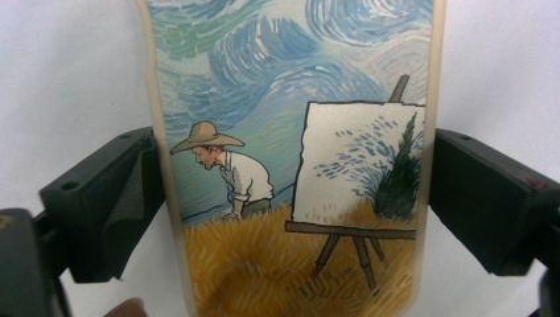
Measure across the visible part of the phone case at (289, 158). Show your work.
Actual size ≈ 8.0 cm
Opposite edges: (161, 158), (431, 158)
Size in the image = 431 - 161 = 270 px
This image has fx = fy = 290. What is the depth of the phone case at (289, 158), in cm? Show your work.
Depth = focal length * actual size / size in the image = 290 * 8.0 / 270 = 8.6 cm
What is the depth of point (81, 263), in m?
0.063
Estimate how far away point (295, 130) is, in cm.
7.8
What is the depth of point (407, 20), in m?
0.075
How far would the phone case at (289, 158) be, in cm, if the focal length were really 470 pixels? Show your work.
Depth = focal length * actual size / size in the image = 470 * 8.0 / 270 = 13.9 cm
